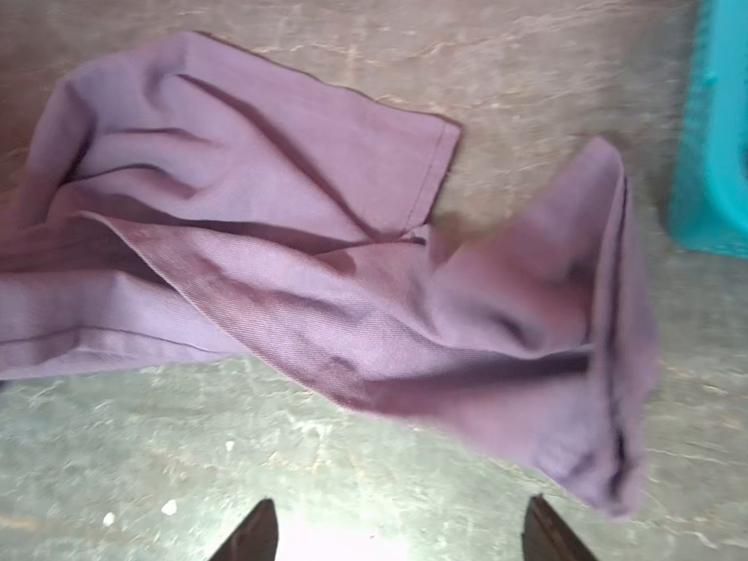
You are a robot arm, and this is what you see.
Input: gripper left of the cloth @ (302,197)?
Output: No.
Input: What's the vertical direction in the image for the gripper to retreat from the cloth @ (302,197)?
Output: Down.
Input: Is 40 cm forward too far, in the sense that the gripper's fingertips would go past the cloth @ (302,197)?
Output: Yes.
